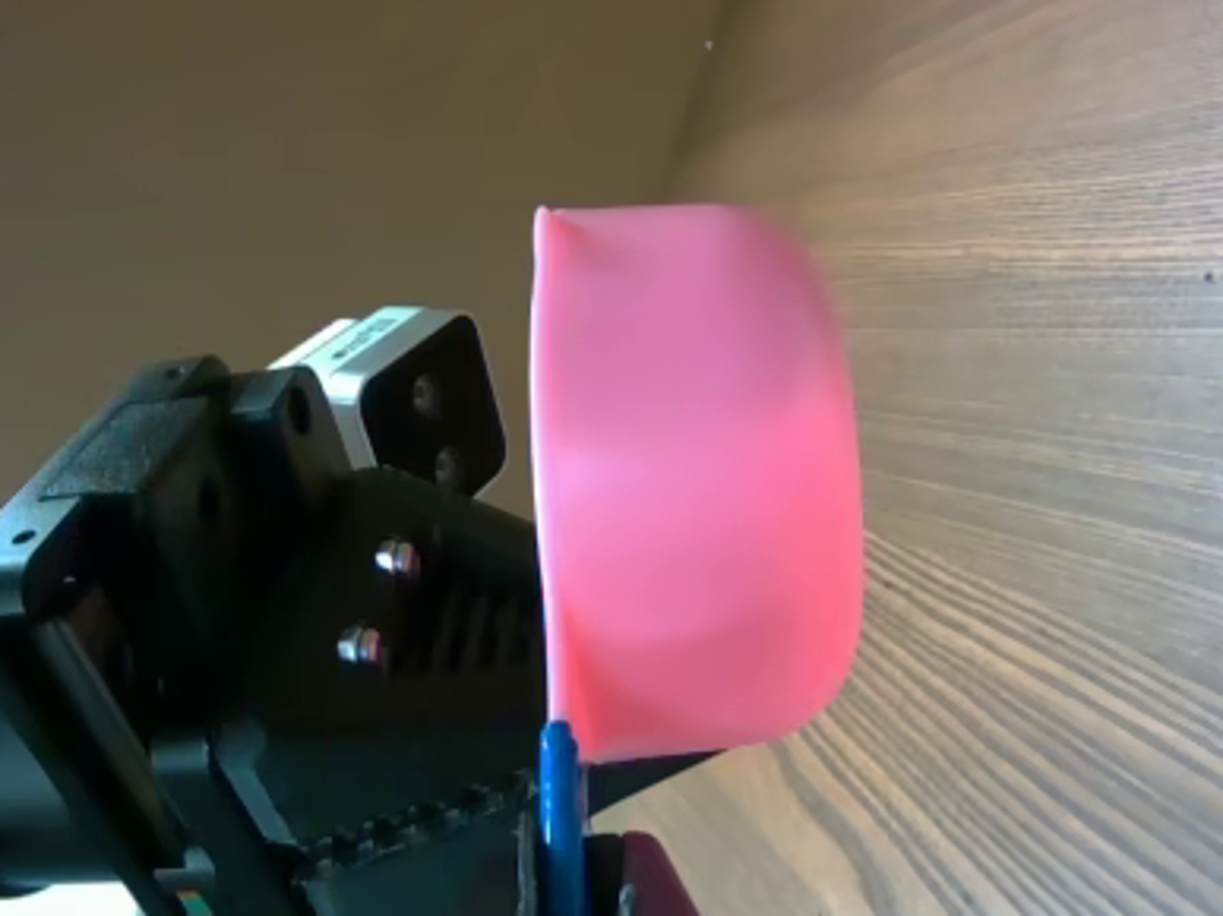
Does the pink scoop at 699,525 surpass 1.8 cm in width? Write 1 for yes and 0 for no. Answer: 1
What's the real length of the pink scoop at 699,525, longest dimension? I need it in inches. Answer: 2.4 in
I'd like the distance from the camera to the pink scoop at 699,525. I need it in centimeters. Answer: 10.2 cm
